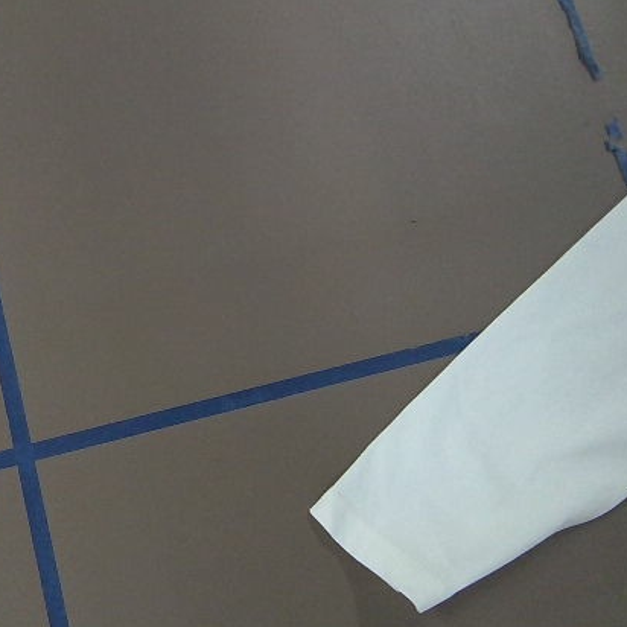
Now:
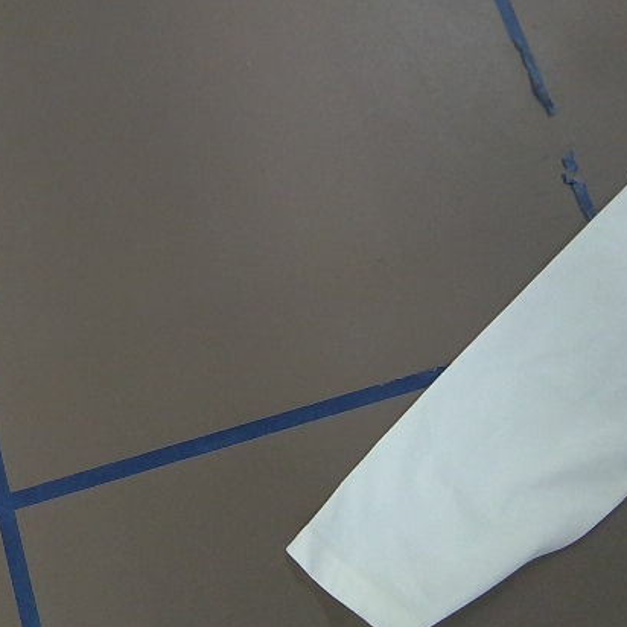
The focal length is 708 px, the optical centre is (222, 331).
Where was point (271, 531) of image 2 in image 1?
[295, 492]
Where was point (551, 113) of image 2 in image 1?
[596, 78]
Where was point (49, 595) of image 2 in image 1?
[68, 548]
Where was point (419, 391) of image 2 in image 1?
[448, 359]
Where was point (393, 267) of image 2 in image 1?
[428, 229]
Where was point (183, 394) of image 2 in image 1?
[209, 351]
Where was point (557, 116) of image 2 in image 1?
[603, 81]
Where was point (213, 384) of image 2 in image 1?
[241, 341]
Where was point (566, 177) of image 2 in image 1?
[609, 144]
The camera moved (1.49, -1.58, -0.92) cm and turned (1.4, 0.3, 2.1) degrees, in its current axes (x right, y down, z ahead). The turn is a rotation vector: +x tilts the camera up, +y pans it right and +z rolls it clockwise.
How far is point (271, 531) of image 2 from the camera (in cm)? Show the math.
Match in image 1: (295, 492)
Lens distortion: small
Without the rotation = (295, 492) rotated by (-1.4, -0.3, -2.1) degrees = (298, 507)
Shift in x = 298 − 271 = 27 px
Pixels from centre = 298 − 222 = 76 px
Depth = (focal length × move right − pixels from centre × move ahead) / shift = (708 × 1.49 − 76 × (-0.92)) / 27 = (1054.92 − (-69.92)) / 27 = 1124.84 / 27 = 41.7 cm
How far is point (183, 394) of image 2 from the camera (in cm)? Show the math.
Match in image 1: (209, 351)
Lens distortion: small
Without the rotation = (209, 351) rotated by (-1.4, -0.3, -2.1) degrees = (206, 369)
Shift in y = 369 − 394 = -25 px
Pixels from centre = 369 − 331 = 38 px
Depth = (focal length × move down − pixels from centre × move ahead) / shift = (708 × (-1.58) − 38 × (-0.92)) / (-25) = (-1118.64 − (-34.96)) / (-25) = -1083.68 / (-25) = 43.3 cm
